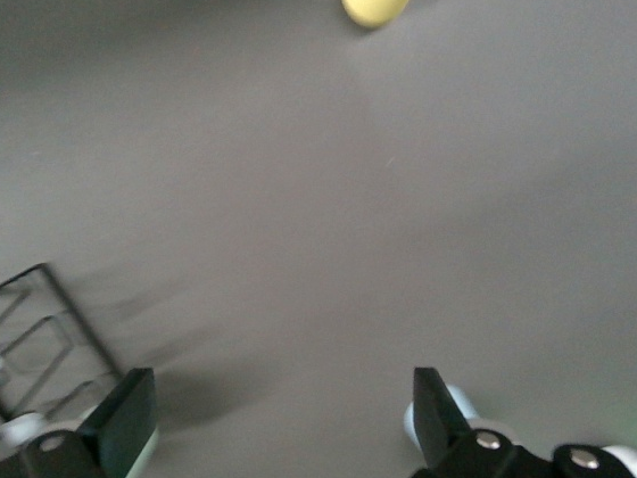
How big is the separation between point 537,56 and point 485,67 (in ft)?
0.228

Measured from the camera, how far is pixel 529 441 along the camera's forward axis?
2.069 feet

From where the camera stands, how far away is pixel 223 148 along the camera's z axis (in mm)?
485

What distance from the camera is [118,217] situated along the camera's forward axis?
1.571ft

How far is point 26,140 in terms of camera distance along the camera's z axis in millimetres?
448

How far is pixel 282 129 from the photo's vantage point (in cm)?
49.3

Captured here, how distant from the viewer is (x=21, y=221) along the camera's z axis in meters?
0.461

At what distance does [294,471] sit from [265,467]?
0.038 metres

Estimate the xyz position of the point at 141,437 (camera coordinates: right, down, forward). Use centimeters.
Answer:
(-5.7, 6.3, 13.9)

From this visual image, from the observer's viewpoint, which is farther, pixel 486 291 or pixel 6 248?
pixel 486 291

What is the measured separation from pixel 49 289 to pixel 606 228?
695mm

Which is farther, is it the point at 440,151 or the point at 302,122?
the point at 440,151

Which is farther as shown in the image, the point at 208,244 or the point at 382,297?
the point at 382,297

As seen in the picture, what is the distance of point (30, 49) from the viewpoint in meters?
0.434

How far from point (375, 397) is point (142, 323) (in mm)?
306

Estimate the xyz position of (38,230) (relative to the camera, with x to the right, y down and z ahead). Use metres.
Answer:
(-0.305, -0.009, 0.466)

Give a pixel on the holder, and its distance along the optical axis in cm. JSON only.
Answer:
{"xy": [17, 340], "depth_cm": 48.1}

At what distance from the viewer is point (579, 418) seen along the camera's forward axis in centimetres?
63.9
